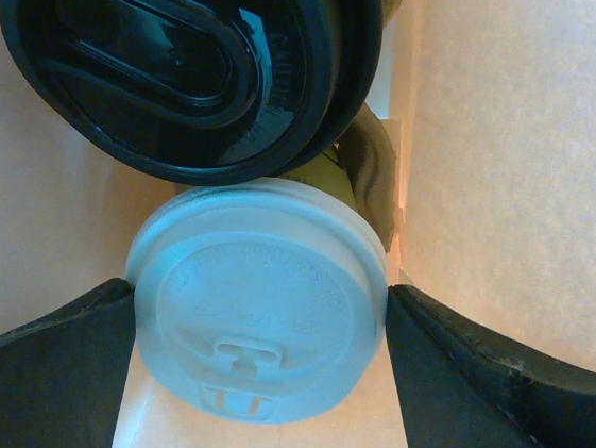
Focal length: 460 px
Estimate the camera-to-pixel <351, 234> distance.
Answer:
Approximately 4.7 inches
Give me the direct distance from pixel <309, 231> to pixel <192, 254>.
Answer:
Approximately 1.2 inches
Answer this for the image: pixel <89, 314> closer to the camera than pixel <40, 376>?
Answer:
No
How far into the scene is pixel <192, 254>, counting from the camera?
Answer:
Approximately 4.7 inches
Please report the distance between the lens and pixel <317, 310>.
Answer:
Approximately 4.9 inches
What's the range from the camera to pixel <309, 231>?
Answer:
Approximately 4.6 inches
